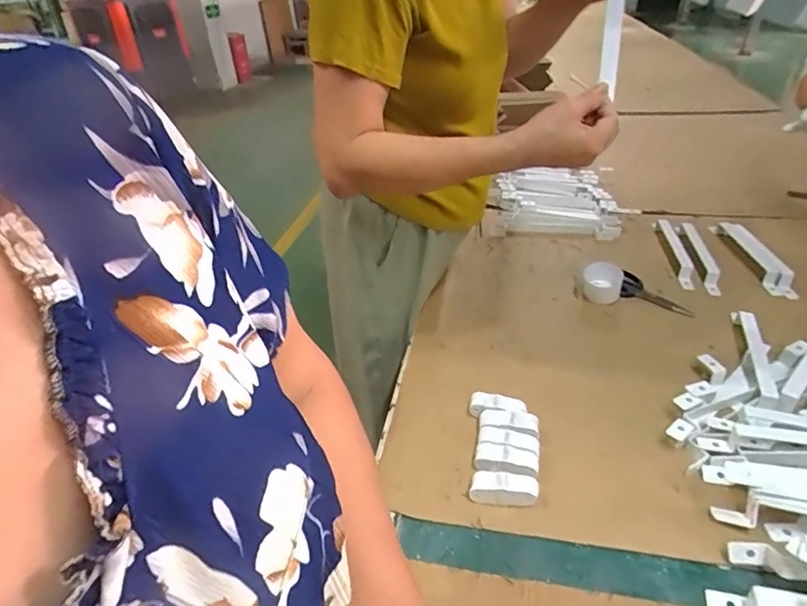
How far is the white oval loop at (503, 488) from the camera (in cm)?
57.7
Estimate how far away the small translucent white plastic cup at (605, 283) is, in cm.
89.3
